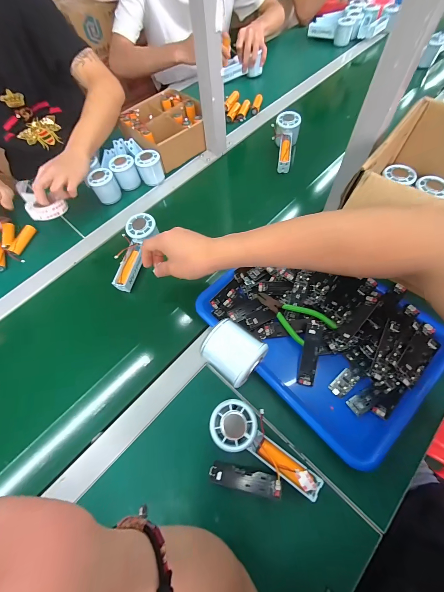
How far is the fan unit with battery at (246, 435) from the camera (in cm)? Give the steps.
Edge pixels: (217, 405), (314, 502)
Physical size ≈ 17.2 cm
Apparent size = √((314 - 217)² + (502 - 405)²) = 137 px
Focal length ≈ 250 px
Distance = focal length × physical size / apparent size = 250 × 17.2 / 137 = 31.4 cm
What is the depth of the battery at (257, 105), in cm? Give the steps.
Edge pixels: (260, 94), (253, 115)
Physical size ≈ 6.5 cm
Apparent size = √((260 - 253)² + (115 - 94)²) = 22 px
Distance = focal length × physical size / apparent size = 250 × 6.5 / 22 = 73.9 cm
